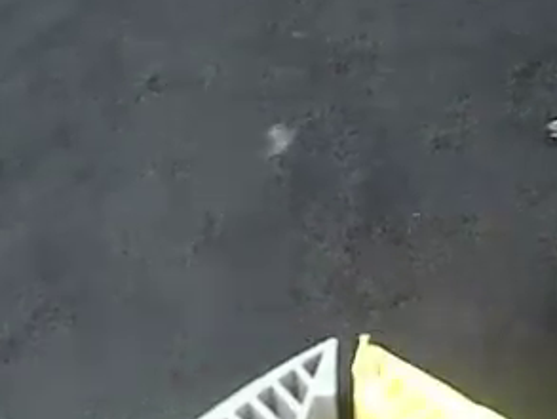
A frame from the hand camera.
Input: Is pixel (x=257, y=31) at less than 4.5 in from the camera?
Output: no
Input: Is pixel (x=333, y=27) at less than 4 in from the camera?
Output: no
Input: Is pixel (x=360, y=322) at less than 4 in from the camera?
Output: no
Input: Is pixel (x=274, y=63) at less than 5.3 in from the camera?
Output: no
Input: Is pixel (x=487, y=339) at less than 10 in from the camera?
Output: yes
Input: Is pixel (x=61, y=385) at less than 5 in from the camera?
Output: no
